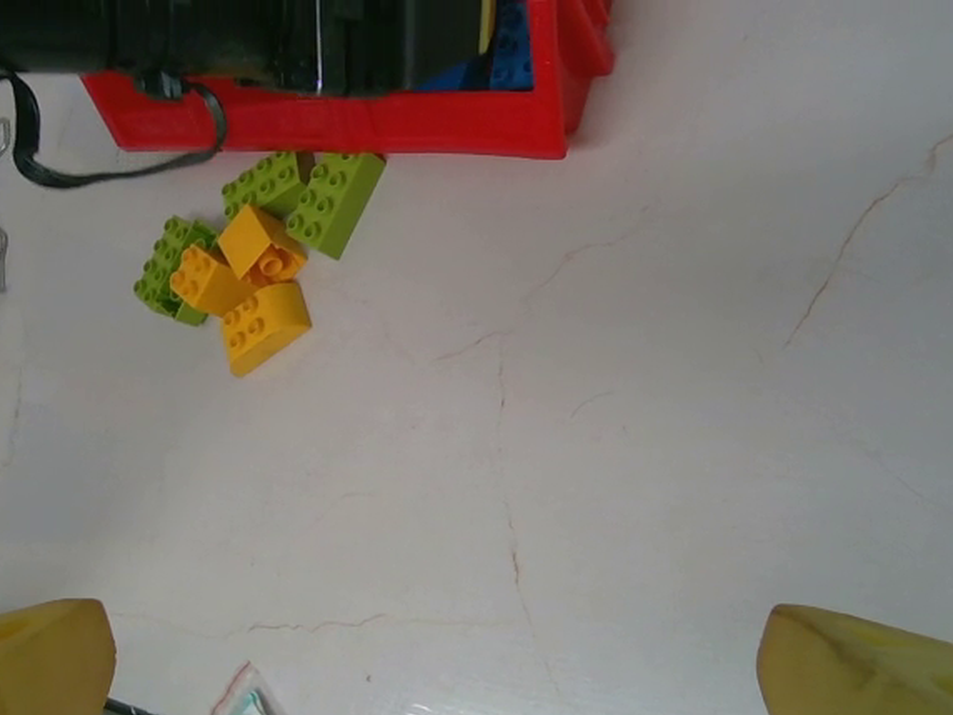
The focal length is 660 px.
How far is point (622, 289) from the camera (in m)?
0.29
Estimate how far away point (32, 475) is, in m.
0.53
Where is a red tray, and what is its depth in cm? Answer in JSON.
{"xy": [490, 124], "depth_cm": 29.3}
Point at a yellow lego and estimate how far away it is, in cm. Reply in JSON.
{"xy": [272, 317], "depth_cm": 38.1}
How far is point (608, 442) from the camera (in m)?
0.28
